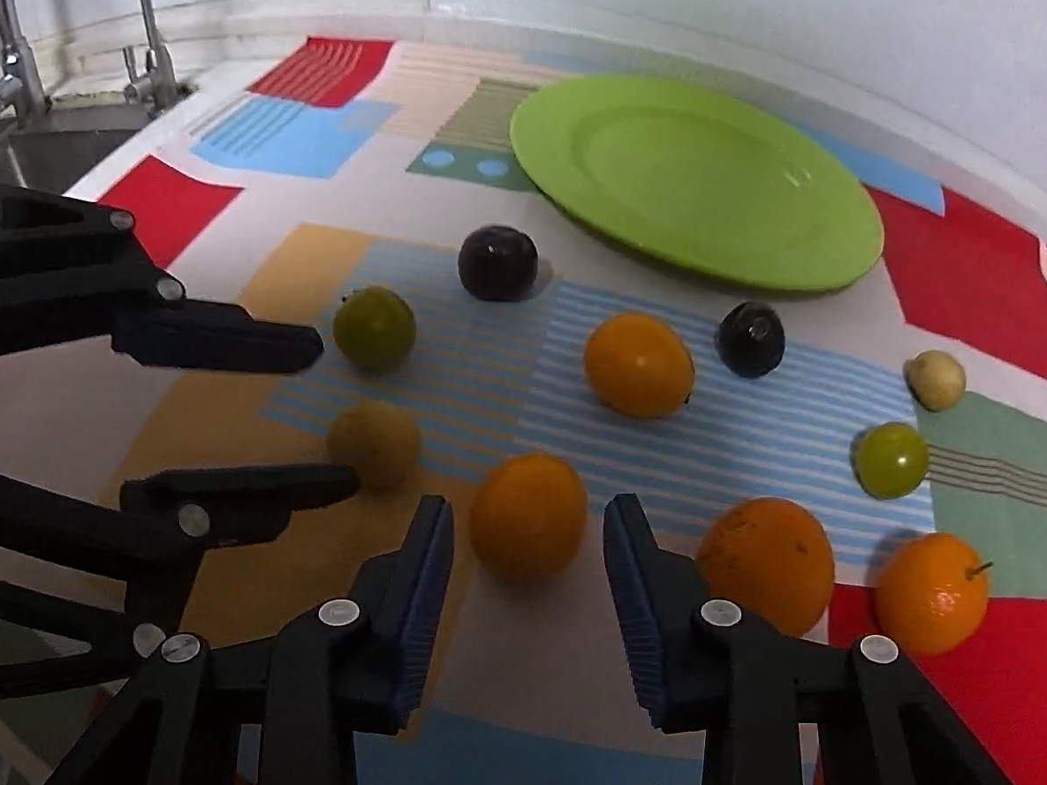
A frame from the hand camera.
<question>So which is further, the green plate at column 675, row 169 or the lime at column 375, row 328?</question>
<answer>green plate</answer>
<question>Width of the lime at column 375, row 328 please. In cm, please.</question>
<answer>2.8</answer>
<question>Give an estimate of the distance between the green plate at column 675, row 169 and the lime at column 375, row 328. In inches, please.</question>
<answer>7.9</answer>
